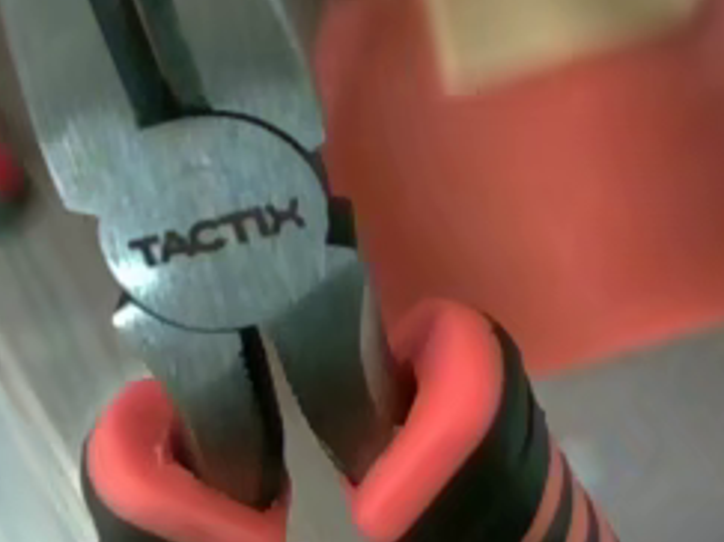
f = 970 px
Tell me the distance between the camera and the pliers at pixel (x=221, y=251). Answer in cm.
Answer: 8.2 cm.
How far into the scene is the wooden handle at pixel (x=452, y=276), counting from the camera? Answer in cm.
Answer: Wooden handle not visible.
